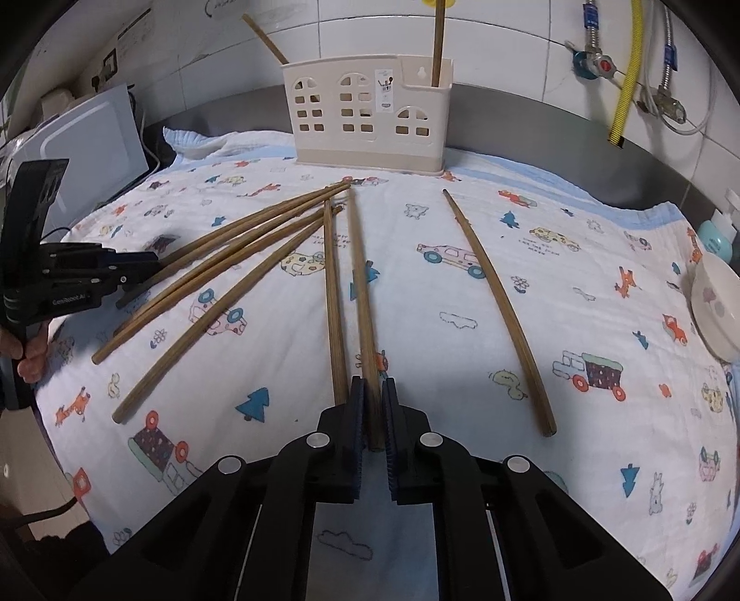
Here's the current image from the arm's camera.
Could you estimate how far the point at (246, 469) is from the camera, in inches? 2.4 inches.
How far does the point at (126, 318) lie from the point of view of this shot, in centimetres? 16.2 centimetres.
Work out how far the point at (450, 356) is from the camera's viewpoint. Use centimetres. 14.1 centimetres.
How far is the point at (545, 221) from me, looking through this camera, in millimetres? 233 millimetres.
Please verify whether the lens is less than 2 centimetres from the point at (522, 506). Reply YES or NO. NO.
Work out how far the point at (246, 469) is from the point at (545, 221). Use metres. 0.300 metres.
